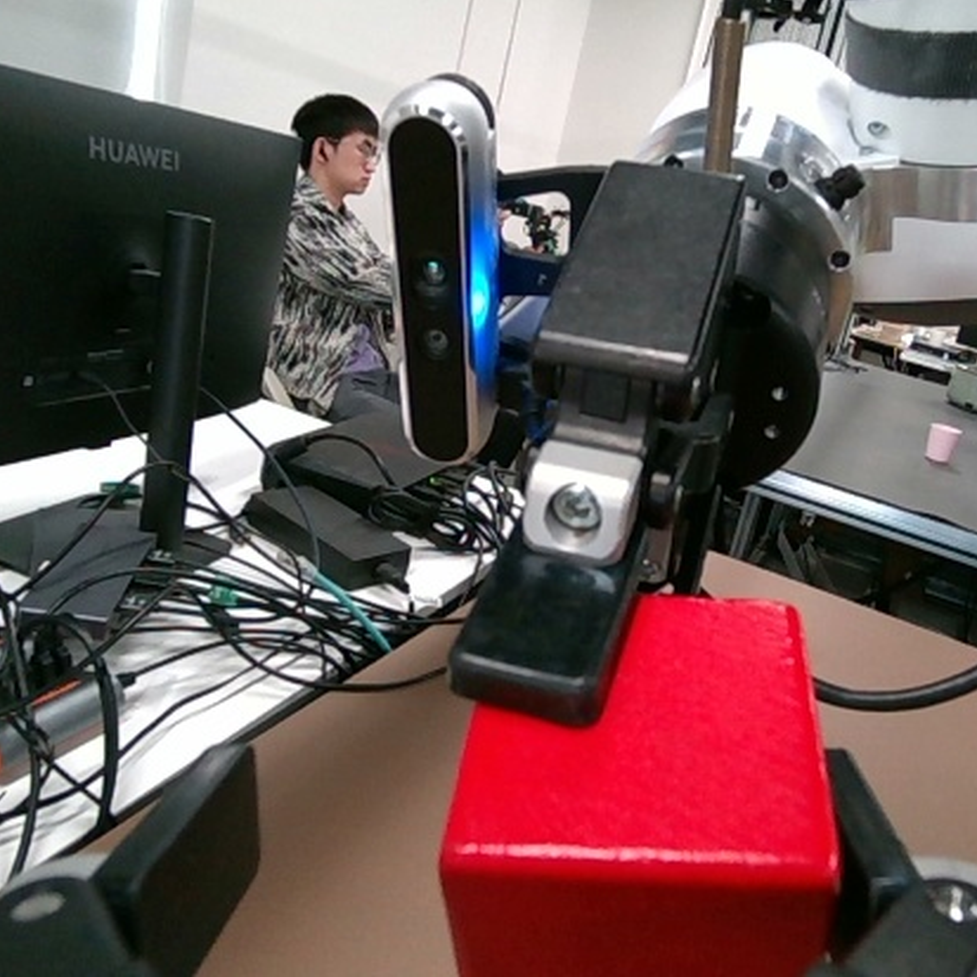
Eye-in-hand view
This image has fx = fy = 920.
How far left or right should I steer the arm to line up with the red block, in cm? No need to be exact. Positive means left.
-2
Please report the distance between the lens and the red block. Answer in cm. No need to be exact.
13
